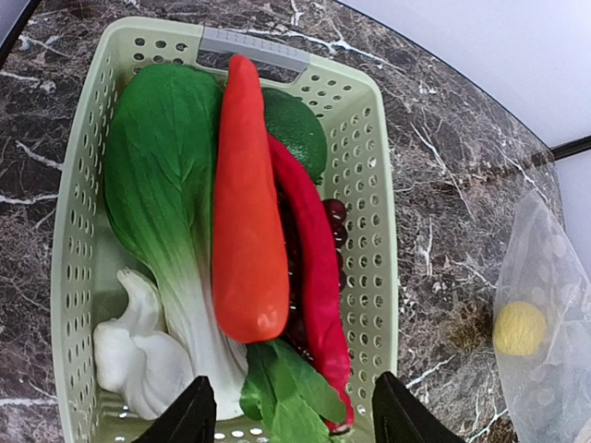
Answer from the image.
How far do you reckon the basket near (89, 297) is from the yellow lemon near (520, 325), in cm? Digits only.
47

If you stretched a string from the food near (251, 281) straight to the leafy vegetable near (286, 394), how long would it be, in cm? Digits only.
6

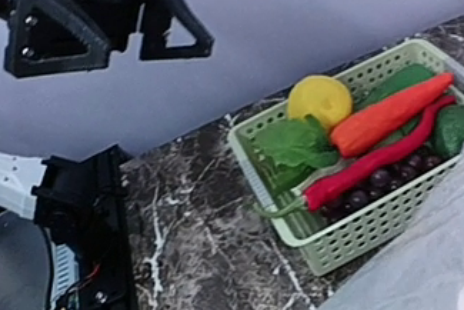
How far do you reckon the yellow lemon near (320, 96) is from the pale green basket near (327, 246), in cm? Digits only.
17

